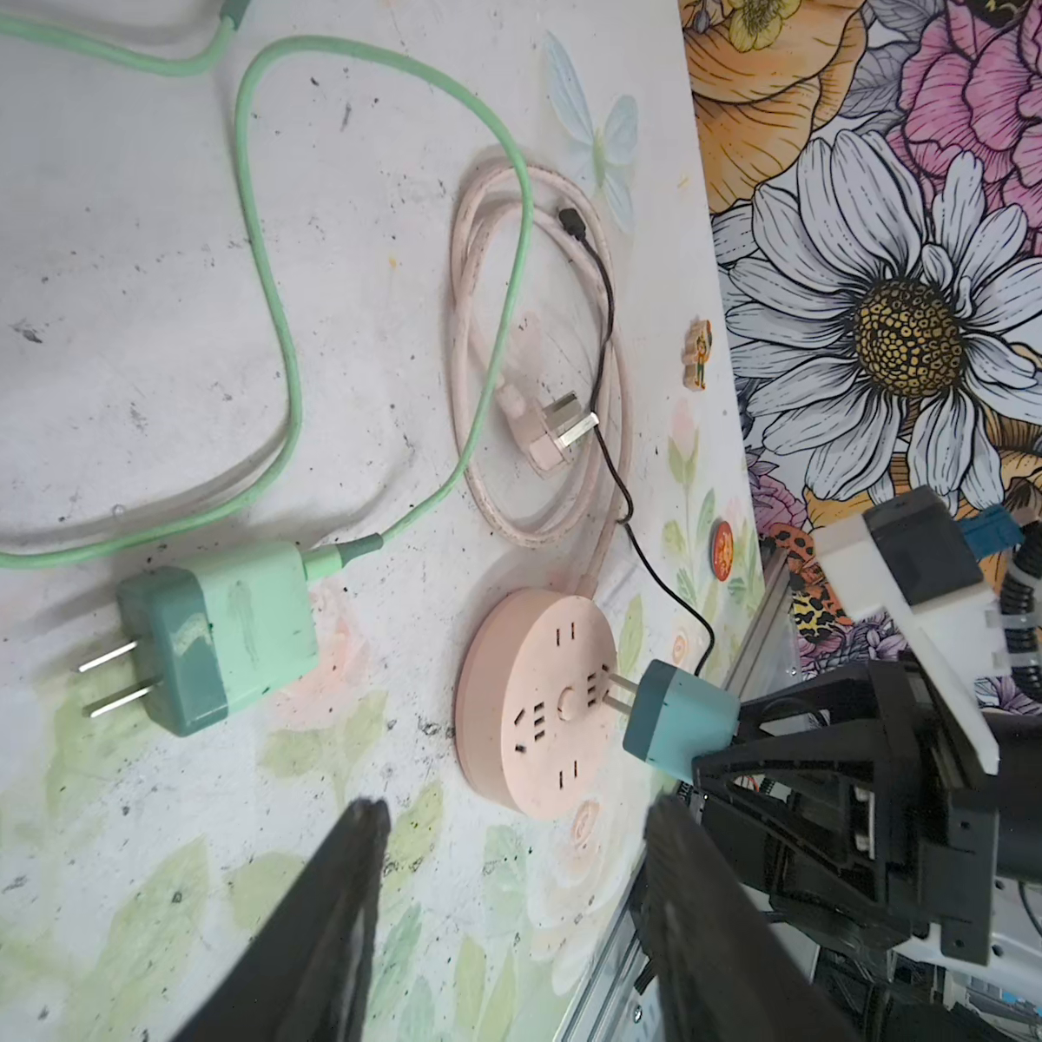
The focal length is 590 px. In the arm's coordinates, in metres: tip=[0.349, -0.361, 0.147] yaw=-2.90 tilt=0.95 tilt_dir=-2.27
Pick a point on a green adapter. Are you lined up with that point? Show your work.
Green adapter: pixel (217, 616)
Going straight down, the gripper lands at: (221, 705)
Offset right in the image: about -0.003 m
Offset up in the image: about 0.023 m
Image right, in the arm's axes = (cos(yaw), sin(yaw)) = (cos(-2.90), sin(-2.90)) = (-0.971, -0.239)
Image up, in the arm's axes = (-sin(yaw), cos(yaw)) = (0.239, -0.971)
Move = offset right * image right + offset up * image up = -0.003 * (-0.971, -0.239) + 0.023 * (0.239, -0.971) = (0.008, -0.022) m
Goal = tip + move = (0.349, -0.361) + (0.008, -0.022) = (0.357, -0.383) m
Length of the move = sqrt(0.008^2 + (-0.022)^2) = 0.023 m
Lined up (within 0.02 m)? 0.023 >= 0.02, so no
